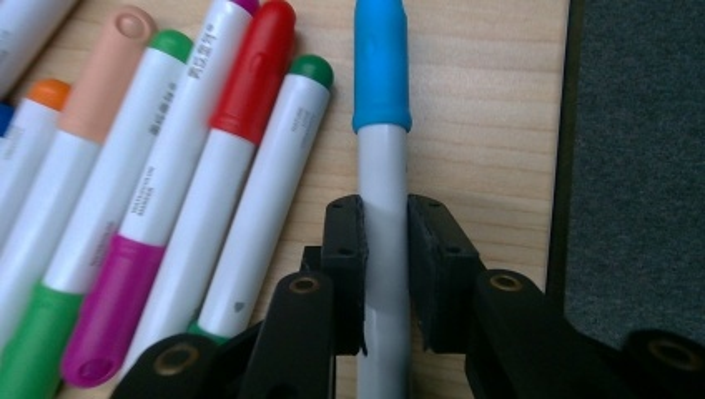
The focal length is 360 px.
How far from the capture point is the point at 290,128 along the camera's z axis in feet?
0.36

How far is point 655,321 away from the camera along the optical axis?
0.72 m

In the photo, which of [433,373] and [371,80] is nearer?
[371,80]

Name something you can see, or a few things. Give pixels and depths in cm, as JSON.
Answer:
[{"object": "blue-capped marker", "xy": [379, 125], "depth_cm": 8.8}, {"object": "green-capped marker", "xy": [268, 190], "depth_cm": 10.9}]

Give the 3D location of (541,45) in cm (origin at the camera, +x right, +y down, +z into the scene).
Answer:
(6.4, -5.2, 12.0)

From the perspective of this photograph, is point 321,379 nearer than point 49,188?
Yes

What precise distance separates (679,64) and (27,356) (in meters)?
1.09

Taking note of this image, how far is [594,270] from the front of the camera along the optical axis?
0.74 metres

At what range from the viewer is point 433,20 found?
124 millimetres

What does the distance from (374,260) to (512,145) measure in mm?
65

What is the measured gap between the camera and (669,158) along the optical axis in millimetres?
754

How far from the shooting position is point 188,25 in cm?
13.2

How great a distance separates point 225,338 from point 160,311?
0.071 ft

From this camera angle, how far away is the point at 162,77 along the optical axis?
115mm

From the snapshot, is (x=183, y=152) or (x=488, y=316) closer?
(x=488, y=316)

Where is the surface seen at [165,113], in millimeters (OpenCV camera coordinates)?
(-60, -28, 117)

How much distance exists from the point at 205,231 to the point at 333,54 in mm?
74

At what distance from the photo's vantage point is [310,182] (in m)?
0.12
